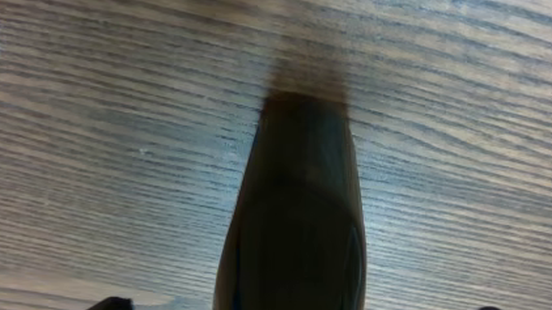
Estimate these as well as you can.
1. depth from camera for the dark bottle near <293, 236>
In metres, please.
approx. 0.089 metres
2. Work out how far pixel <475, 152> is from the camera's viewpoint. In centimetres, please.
approx. 14.3 centimetres
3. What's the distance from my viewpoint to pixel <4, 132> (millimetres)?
approx. 158 millimetres
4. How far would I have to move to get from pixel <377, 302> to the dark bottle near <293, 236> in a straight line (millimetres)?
approx. 116 millimetres
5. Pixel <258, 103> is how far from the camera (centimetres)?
approx. 14.2 centimetres
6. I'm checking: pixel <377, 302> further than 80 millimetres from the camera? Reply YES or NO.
YES
